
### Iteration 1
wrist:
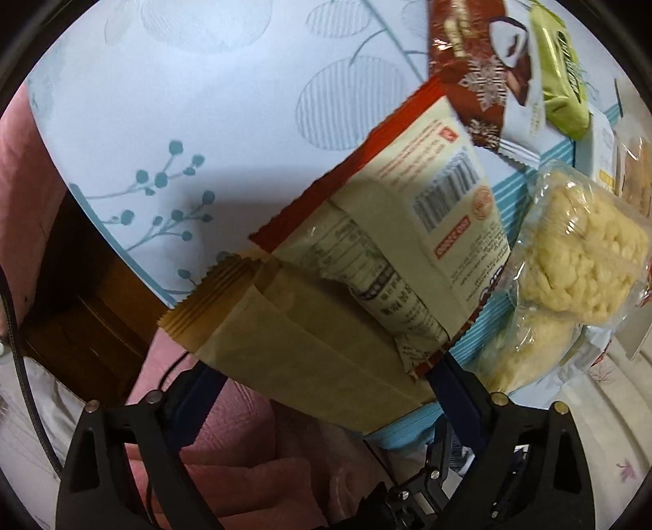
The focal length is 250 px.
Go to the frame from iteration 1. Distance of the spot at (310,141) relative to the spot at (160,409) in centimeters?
9.1 centimeters
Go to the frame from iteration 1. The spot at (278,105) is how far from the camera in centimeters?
5.6 centimeters

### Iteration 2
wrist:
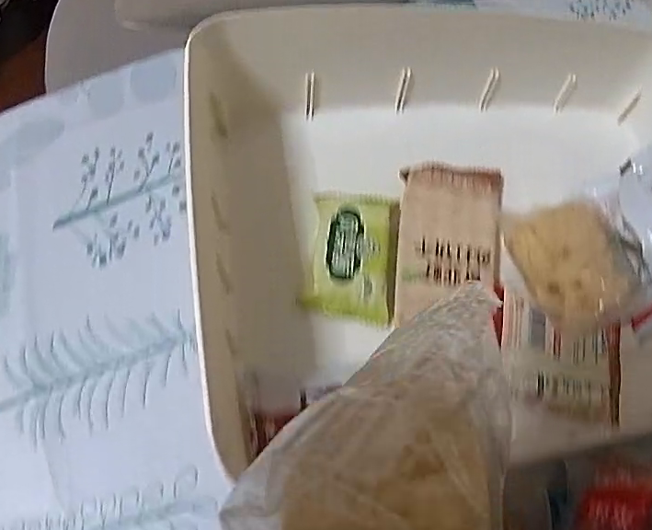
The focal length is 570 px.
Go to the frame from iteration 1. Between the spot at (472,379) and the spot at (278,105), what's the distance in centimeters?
11.0 centimeters
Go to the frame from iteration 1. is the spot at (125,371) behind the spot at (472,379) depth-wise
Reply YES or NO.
YES
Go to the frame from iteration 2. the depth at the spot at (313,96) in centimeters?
34.4 centimeters
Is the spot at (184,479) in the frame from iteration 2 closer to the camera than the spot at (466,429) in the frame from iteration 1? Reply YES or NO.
NO
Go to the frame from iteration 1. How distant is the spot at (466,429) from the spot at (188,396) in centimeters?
9.3 centimeters
